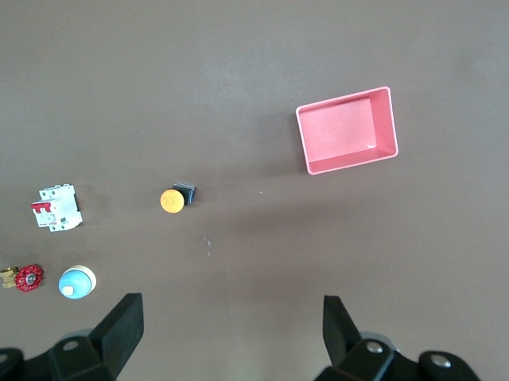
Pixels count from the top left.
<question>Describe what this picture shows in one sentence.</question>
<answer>A robot gripper's two black fingers reach in over a plain grey surface that holds an open pink container and several small parts, including a white block-shaped device, a brass piece with a red round handle, and pieces with yellow and blue round tops.</answer>
<question>What would you say the width of the box at (347, 129) is? Use a full sentence.</question>
<answer>To fit around the box at (347, 129), the fingers should spread 15.2 centimeters.</answer>
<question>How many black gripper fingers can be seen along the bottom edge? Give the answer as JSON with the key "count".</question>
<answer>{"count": 2}</answer>
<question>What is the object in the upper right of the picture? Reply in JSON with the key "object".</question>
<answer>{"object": "pink rectangular tray"}</answer>
